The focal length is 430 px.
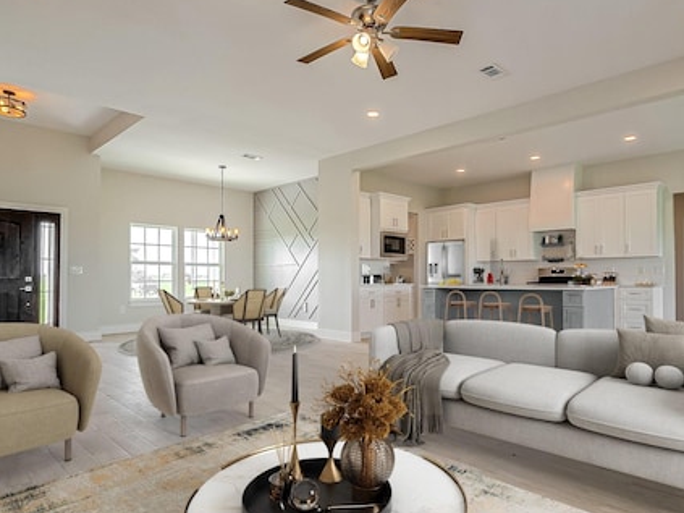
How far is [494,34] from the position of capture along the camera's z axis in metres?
3.57

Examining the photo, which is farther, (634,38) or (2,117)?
(2,117)

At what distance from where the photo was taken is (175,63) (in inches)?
168

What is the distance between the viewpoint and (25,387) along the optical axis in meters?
2.65

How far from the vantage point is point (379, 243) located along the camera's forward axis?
314 inches

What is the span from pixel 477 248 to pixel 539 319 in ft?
10.1

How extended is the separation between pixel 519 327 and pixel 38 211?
712 centimetres

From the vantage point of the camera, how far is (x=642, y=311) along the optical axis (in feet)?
21.5

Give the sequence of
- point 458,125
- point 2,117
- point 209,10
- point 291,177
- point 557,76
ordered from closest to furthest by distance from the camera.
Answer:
1. point 209,10
2. point 557,76
3. point 458,125
4. point 2,117
5. point 291,177

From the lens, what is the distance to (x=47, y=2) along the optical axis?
3.33 meters

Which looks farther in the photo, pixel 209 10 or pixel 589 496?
pixel 209 10

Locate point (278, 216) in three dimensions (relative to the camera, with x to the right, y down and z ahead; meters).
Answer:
(-1.40, -0.89, 9.92)

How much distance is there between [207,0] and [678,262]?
8.87 meters

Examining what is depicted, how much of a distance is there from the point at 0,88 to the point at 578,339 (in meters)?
6.84

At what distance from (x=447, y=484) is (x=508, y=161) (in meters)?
6.72

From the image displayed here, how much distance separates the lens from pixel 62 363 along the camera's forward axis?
2874 mm

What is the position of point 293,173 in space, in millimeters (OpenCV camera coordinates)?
(-938, -1614, 8723)

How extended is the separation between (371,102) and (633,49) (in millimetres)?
2547

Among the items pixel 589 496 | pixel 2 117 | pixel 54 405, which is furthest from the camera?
pixel 2 117

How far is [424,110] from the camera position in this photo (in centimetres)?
523

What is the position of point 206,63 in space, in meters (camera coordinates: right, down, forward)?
(-1.27, -1.81, 4.24)

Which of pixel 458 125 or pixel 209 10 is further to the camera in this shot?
pixel 458 125

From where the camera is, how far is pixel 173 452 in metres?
2.65
